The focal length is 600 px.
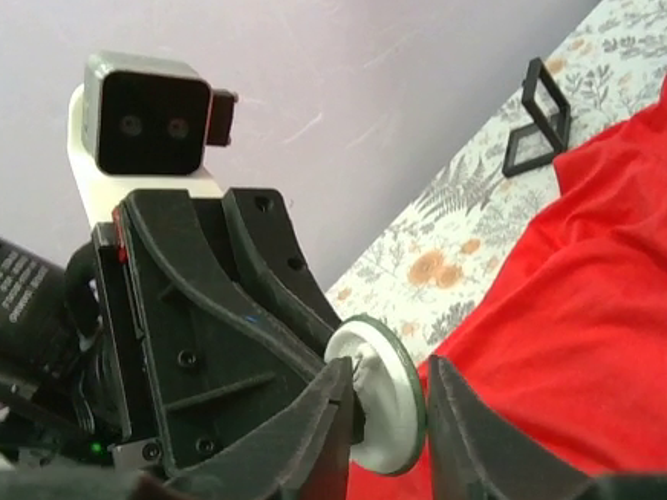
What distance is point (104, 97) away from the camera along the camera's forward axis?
0.231 metres

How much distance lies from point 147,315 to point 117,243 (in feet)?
0.121

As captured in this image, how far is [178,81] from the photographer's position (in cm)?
24.2

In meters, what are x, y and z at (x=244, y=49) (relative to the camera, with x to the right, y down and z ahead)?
(-0.093, -0.212, 0.668)

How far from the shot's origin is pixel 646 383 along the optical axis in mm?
376

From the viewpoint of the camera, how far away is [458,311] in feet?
1.819

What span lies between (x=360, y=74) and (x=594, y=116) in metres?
0.271

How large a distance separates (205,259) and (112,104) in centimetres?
7.6

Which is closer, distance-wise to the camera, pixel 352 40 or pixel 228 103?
pixel 228 103

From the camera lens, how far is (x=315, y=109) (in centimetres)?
71.4

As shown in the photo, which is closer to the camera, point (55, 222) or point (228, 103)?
point (228, 103)

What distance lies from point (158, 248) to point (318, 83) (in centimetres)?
54.0

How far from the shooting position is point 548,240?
20.41 inches

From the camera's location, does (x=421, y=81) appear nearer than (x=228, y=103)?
No

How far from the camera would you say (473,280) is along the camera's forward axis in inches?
22.29

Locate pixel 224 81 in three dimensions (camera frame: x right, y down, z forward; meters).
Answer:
(-0.115, -0.178, 0.670)

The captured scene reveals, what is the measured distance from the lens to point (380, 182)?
2.521ft

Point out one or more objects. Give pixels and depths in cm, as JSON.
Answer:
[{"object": "brooch", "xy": [377, 392], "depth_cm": 15.2}]
